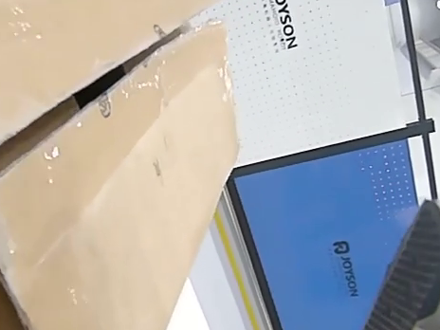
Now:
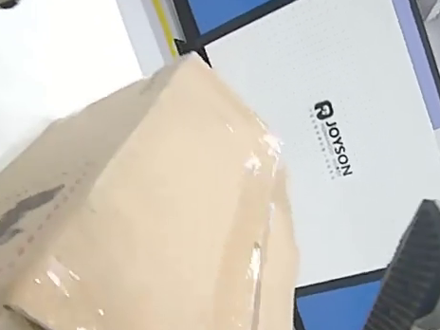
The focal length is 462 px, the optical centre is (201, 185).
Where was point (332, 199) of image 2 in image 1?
[276, 73]
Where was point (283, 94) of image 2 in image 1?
out of view
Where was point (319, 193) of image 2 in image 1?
[261, 69]
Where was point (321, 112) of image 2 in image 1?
out of view
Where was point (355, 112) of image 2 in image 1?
out of view
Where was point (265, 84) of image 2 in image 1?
out of view
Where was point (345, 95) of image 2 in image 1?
out of view
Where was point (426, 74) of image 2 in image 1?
out of view
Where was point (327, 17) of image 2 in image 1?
out of view
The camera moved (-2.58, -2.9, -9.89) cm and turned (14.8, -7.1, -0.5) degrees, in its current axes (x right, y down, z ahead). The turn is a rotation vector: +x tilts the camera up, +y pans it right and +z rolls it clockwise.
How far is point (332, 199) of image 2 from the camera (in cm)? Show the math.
In image 1: (276, 73)
Lens distortion: small
Without the rotation = (276, 73) rotated by (-14.8, 7.1, 0.5) degrees = (334, 194)
Shift in y = 194 − 199 = -5 px, too small to triangulate
Estimated depth ≈ 253.9 cm
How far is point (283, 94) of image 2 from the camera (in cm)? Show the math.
In image 1: out of view, so can't triangulate
Estimated depth ≈ 249.9 cm
